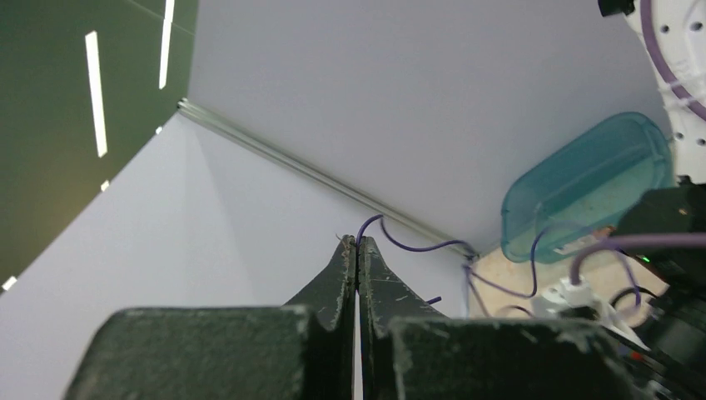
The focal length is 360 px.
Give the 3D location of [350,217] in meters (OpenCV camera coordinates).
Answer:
(-0.025, 0.051, 1.018)

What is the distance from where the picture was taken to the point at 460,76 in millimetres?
756

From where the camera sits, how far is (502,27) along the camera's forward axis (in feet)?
2.201

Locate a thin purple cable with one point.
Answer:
(412, 249)

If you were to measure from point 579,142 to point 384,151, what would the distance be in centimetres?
44.5

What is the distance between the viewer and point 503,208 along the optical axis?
3.046 feet

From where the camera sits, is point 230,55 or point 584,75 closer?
point 584,75

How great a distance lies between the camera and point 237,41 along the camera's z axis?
0.802m

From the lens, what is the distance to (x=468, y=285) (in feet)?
3.463

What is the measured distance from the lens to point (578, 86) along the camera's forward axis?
71.8cm

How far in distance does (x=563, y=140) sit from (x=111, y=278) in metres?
0.980

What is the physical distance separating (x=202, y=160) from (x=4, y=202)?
1.359 meters

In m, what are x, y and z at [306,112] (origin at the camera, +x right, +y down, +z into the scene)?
(-0.131, -0.218, 0.902)

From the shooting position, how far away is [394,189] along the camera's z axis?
1030 mm

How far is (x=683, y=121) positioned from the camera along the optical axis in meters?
0.319

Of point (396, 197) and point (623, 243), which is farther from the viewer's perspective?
point (396, 197)

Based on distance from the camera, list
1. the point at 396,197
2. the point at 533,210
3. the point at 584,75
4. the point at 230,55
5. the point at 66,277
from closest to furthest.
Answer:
the point at 66,277, the point at 584,75, the point at 230,55, the point at 533,210, the point at 396,197

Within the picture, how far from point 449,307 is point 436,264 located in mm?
1028
